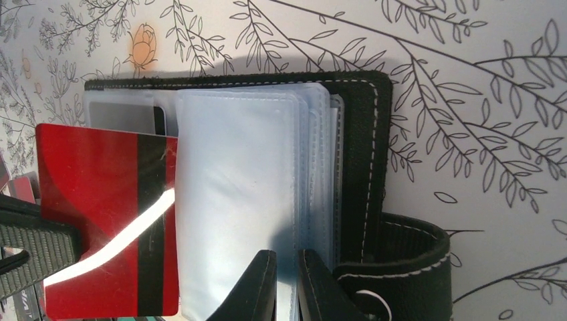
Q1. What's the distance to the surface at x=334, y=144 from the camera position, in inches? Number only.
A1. 3.3

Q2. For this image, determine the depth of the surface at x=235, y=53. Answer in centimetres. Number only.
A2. 10.5

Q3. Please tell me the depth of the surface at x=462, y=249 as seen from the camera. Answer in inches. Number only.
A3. 3.0

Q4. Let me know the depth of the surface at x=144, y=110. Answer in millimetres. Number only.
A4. 123

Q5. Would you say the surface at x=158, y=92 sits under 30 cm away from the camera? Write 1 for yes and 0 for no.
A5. 1

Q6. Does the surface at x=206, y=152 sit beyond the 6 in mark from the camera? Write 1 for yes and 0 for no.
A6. 0

